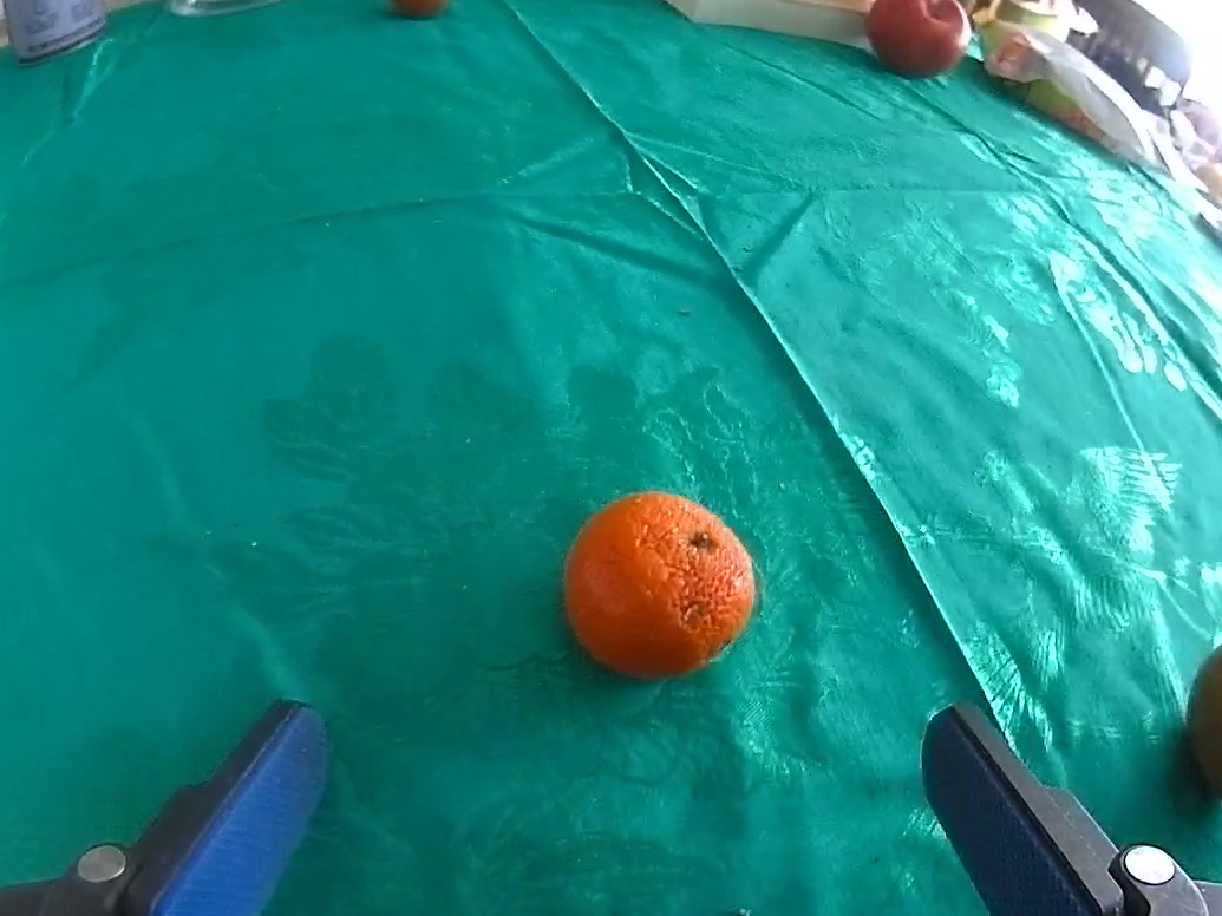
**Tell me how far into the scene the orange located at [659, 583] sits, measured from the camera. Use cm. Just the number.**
11.5

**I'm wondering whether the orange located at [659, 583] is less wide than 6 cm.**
Yes

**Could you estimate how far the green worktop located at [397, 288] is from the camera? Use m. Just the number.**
0.179

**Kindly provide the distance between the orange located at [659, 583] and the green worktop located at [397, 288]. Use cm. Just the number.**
11.4

